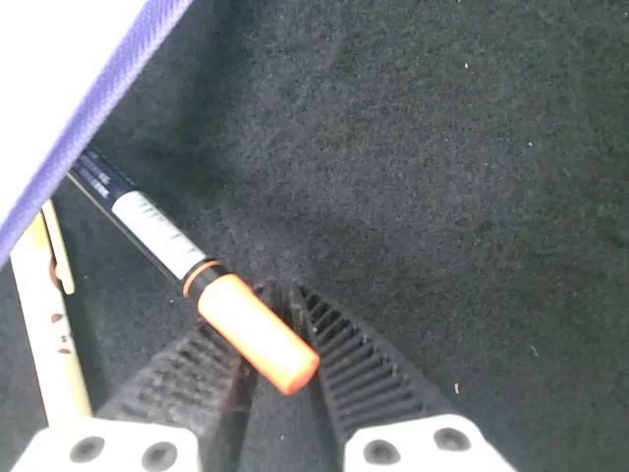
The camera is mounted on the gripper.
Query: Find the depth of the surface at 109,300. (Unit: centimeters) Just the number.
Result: 15.7
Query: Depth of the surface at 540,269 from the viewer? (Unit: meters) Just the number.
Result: 0.147
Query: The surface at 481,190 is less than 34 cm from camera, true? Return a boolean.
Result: true
